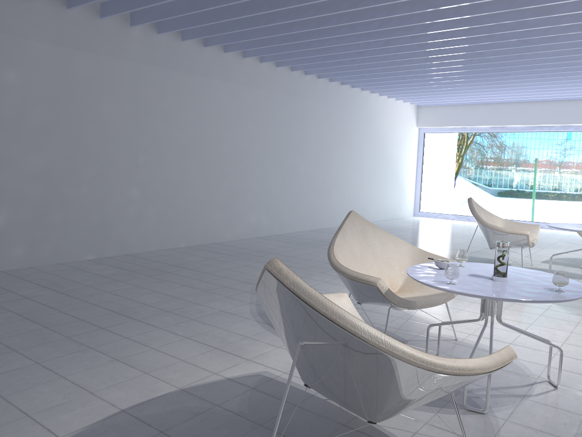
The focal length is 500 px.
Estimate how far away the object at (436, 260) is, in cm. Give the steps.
Opposite edges: (427, 258), (448, 262)
Real size ≈ 11.0 cm
Apparent size = √((448 − 427)² + (262 − 258)²) = 21 px
Depth = focal length × real size / apparent size = 500 × 11.0 / 21 = 261.9 cm
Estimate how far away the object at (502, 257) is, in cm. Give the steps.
Opposite edges: (503, 241), (499, 279)
Real size ≈ 18.4 cm
Apparent size = √((503 − 499)² + (279 − 241)²) = 38 px
Depth = focal length × real size / apparent size = 500 × 18.4 / 38 = 242.1 cm
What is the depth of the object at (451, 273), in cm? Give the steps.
Opposite edges: (451, 263), (451, 284)
Real size ≈ 9.6 cm
Apparent size = 284 − 263 = 21 px
Depth = focal length × real size / apparent size = 500 × 9.6 / 21 = 228.6 cm
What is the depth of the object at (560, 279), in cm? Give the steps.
Opposite edges: (558, 270), (558, 291)
Real size ≈ 9.5 cm
Apparent size = 291 − 270 = 21 px
Depth = focal length × real size / apparent size = 500 × 9.5 / 21 = 226.2 cm
